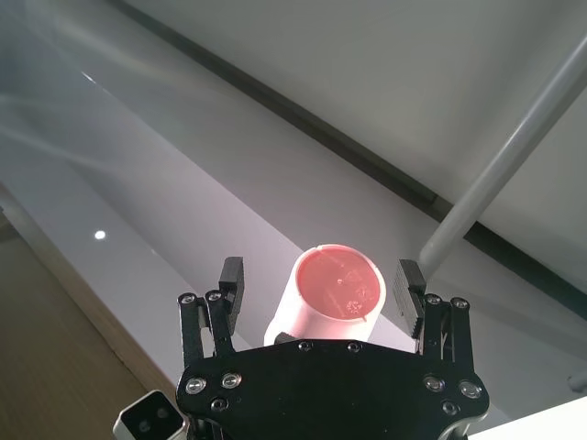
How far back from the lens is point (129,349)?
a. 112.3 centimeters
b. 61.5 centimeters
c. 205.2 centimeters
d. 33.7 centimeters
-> a
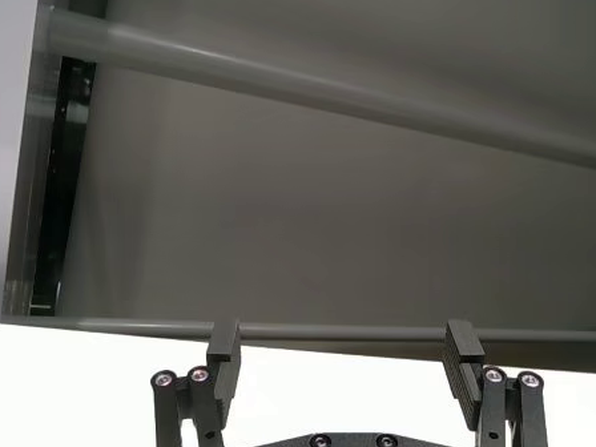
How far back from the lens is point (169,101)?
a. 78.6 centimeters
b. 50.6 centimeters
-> a
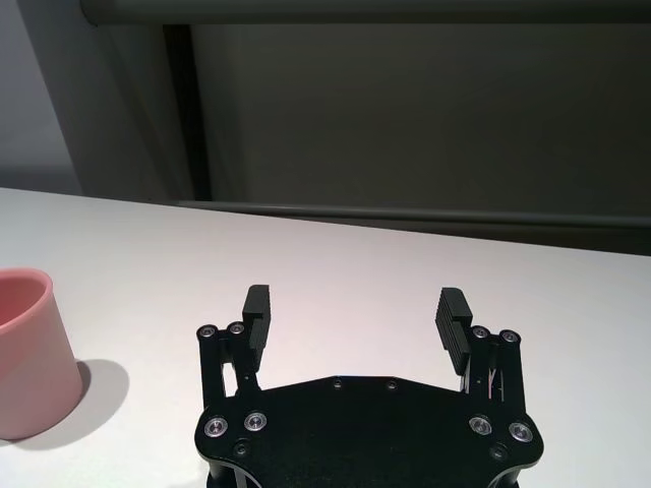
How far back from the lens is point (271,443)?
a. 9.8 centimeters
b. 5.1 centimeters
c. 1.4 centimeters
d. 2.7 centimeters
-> a
